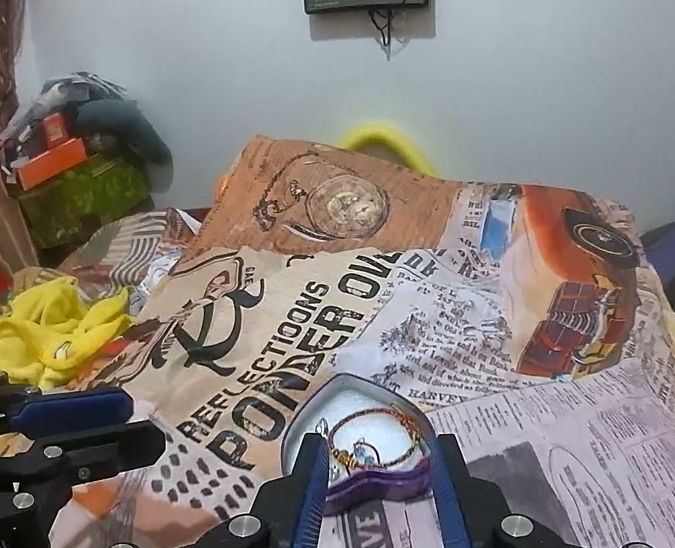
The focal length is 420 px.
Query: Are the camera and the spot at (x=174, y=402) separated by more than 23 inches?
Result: no
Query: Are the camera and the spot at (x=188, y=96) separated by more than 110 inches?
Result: no
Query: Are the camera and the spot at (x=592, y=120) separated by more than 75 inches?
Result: no
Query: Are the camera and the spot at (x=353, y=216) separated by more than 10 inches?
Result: yes
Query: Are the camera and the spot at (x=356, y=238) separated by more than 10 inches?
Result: yes
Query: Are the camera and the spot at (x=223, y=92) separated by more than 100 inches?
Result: no
